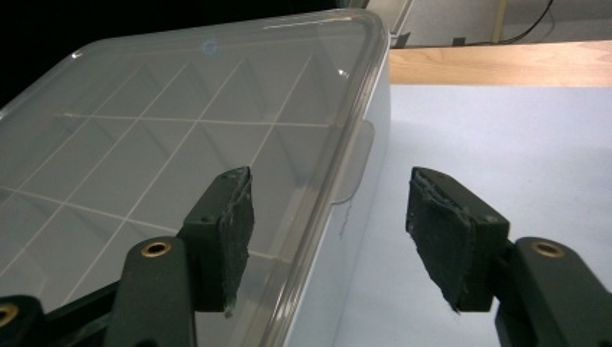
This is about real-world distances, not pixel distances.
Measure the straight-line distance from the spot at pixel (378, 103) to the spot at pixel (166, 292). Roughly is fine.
6 inches
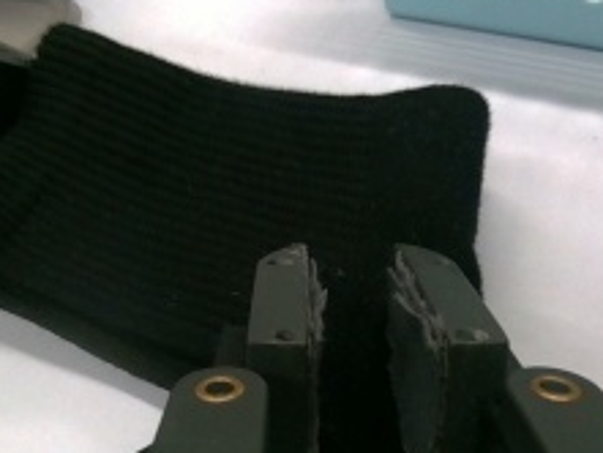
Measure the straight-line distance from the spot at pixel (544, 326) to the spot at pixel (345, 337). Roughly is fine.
2 inches
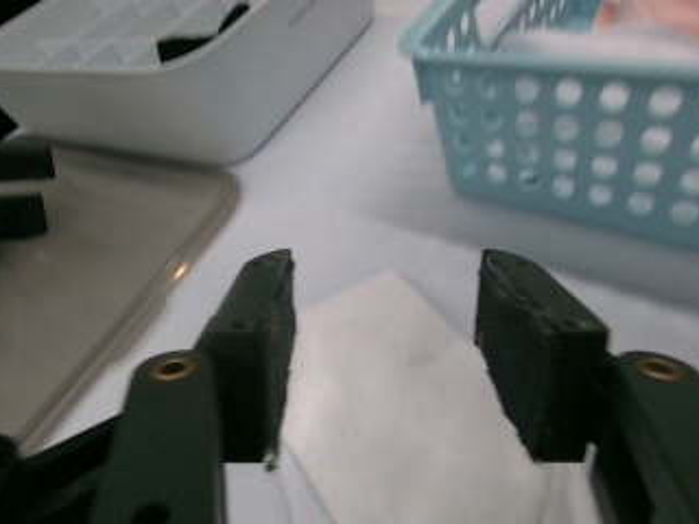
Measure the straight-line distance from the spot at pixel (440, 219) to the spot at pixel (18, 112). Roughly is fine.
15 inches
